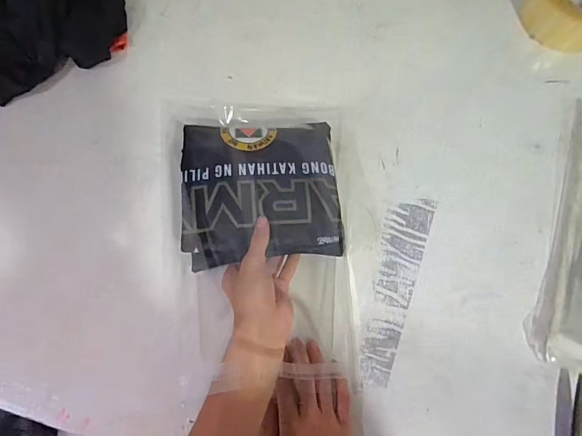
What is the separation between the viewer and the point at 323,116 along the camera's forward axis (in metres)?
0.547

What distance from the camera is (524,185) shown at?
0.535 metres

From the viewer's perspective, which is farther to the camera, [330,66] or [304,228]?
[330,66]

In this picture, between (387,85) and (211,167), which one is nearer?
(211,167)

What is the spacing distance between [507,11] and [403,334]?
542 millimetres

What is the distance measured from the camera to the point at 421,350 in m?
0.438

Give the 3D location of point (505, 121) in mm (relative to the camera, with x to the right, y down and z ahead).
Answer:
(304, -135, 574)

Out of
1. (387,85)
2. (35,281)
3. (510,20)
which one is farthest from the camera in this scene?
(510,20)

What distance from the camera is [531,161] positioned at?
54.8 cm

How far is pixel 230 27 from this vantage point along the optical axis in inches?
23.42

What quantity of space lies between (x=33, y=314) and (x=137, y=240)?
0.145 m

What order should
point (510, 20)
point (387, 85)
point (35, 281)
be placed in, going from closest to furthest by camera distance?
point (35, 281) → point (387, 85) → point (510, 20)

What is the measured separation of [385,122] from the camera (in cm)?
55.3

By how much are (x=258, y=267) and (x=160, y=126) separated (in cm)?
27.1

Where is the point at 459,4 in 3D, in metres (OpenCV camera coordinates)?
(0.262, -0.335, 0.642)

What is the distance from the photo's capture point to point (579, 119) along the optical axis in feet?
1.883

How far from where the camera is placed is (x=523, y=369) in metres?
0.441

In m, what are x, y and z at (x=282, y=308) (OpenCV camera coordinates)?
(-0.010, 0.091, 0.363)

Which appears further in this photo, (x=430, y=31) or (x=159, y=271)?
(x=430, y=31)

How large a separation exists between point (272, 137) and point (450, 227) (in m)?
0.258

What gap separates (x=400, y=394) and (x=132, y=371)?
0.993 ft

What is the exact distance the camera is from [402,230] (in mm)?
496

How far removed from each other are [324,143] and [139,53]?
31.7 centimetres
